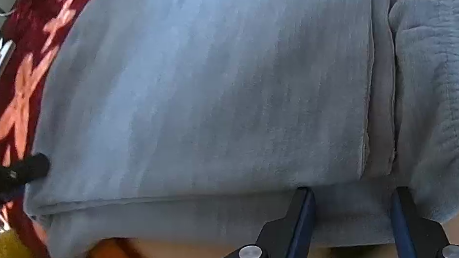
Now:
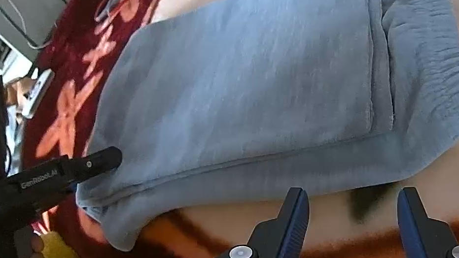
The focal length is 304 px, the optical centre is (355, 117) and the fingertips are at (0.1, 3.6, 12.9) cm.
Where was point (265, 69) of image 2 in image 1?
[223, 68]
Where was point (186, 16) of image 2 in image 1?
out of view
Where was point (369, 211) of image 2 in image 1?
out of view
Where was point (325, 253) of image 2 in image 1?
out of view
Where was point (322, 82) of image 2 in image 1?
[298, 95]
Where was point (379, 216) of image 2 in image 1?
out of view
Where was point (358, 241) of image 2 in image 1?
out of view
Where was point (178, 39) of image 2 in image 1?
[129, 16]
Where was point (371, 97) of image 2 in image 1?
[367, 127]
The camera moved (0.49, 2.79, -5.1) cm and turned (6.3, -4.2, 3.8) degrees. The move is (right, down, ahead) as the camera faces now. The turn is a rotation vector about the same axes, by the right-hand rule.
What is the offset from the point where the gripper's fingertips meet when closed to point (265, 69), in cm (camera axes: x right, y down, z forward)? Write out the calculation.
In image 1: (223, 68)
Lens distortion: noticeable, but triangulation still works here
Without the rotation = (223, 68) rotated by (-6.3, 4.2, -3.8) degrees = (248, 110)
Disparity in y = 110 - 69 = 41 px
Pixels from centre = 110 - 117 = -7 px
Depth = (focal length × move down - pixels from centre × move ahead) / disparity = (304 × 2.79 - (-7) × (-5.1)) / 41 = (848.16 - 35.7) / 41 = 812.46 / 41 = 19.8 cm
Right of the camera ≈ -6.1 cm
Down from the camera ≈ -3.3 cm
From the fingertips = (right, down, depth) - fingertips = (-6.1, -3.3, 19.8) - (0.1, 3.6, 12.9) = (-6.2, -6.9, 6.9) cm
Is that point where the fingertips would close? no
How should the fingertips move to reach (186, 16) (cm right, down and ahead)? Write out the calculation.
In image 1: out of view, so can't triangulate
Depth ≈ 25.6 cm
Right of the camera ≈ -16.7 cm
Down from the camera ≈ -10.1 cm
From the fingertips = (right, down, depth) - fingertips = (-16.7, -10.1, 25.6) - (0.1, 3.6, 12.9) = (-16.8, -13.7, 12.7) cm
Is that point where the fingertips would close? no
